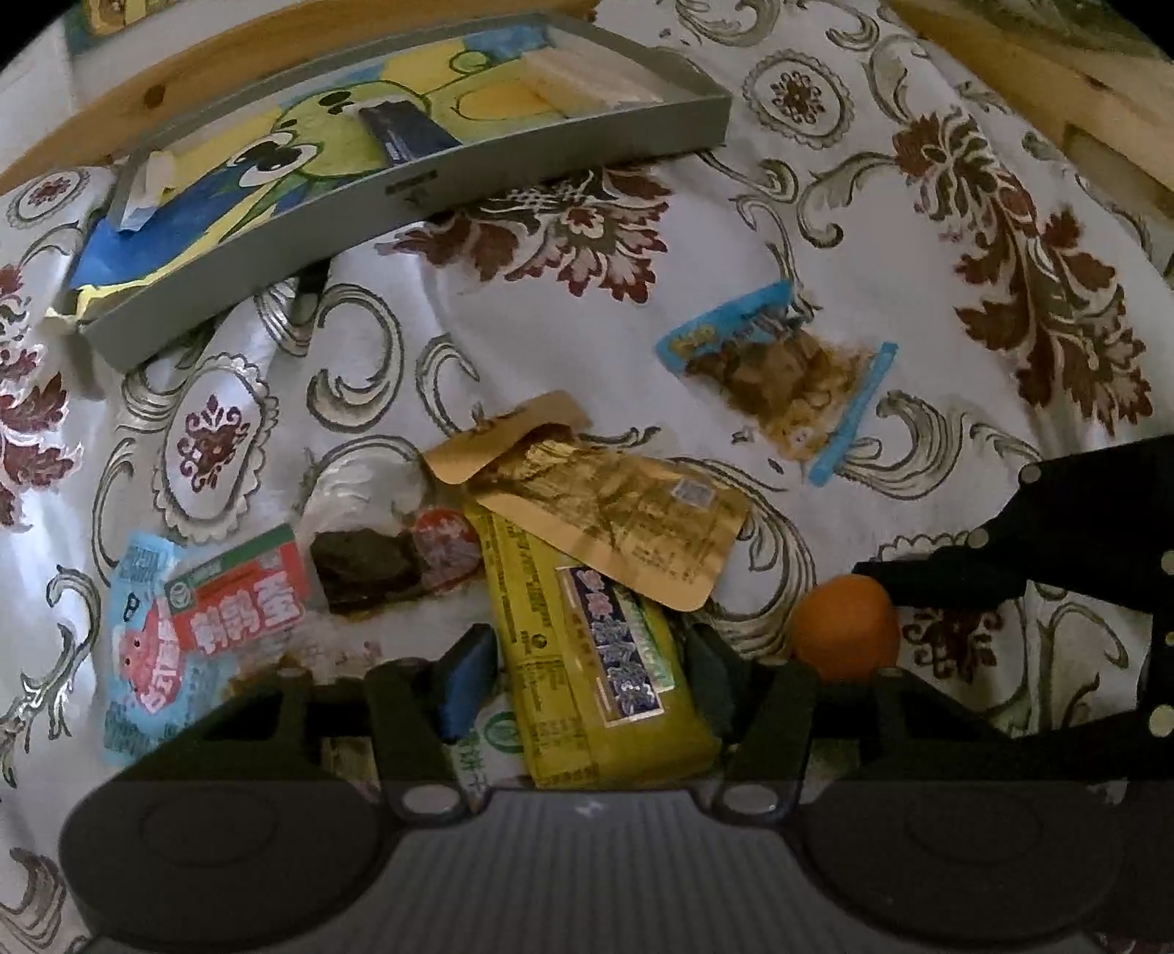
Q: Please estimate the real-world length of the yellow snack packet at (x=654, y=525), taking its longest visible dimension.
A: 0.098 metres
Q: Estimate how far from the lens the yellow snack packet at (x=654, y=525) is.
A: 0.174 metres
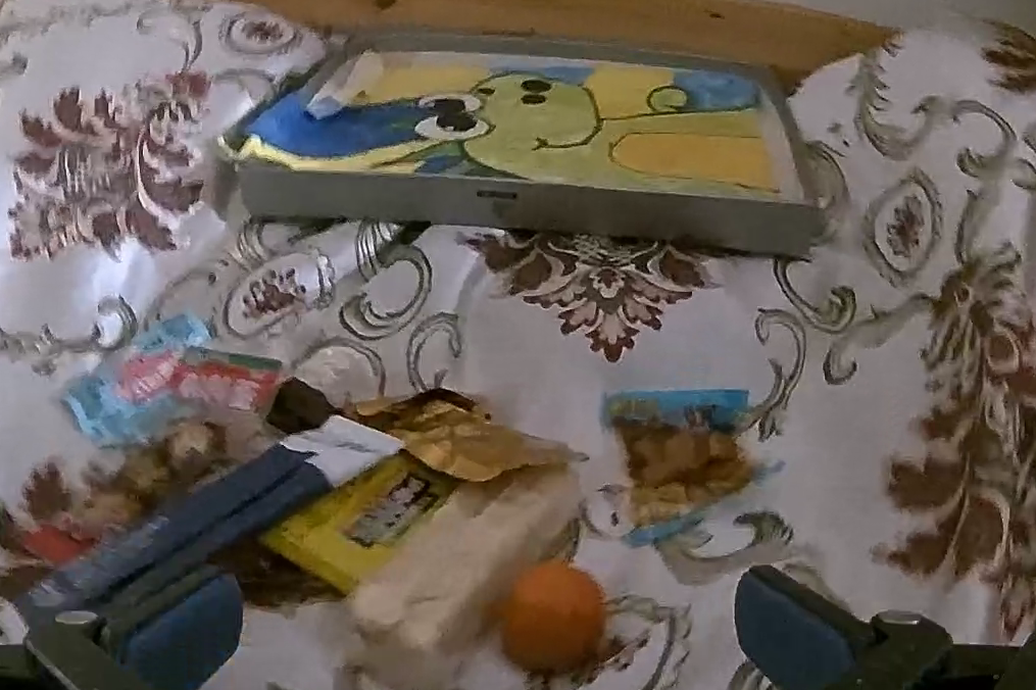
Q: Estimate how far from the lens the orange fruit is.
A: 0.244 metres
